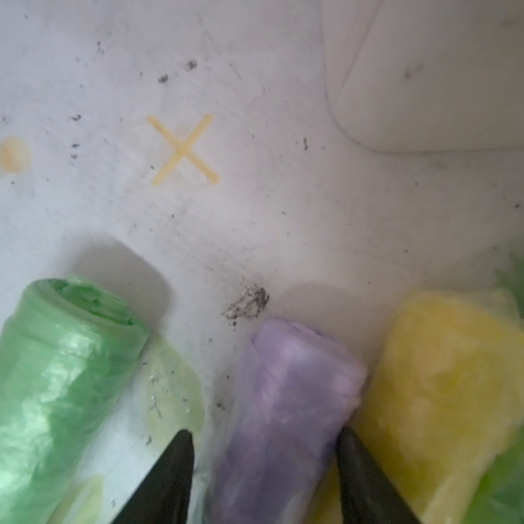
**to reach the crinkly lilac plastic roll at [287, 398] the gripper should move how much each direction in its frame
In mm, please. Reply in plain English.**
Go 6 millimeters right, 23 millimeters up and 4 millimeters back.

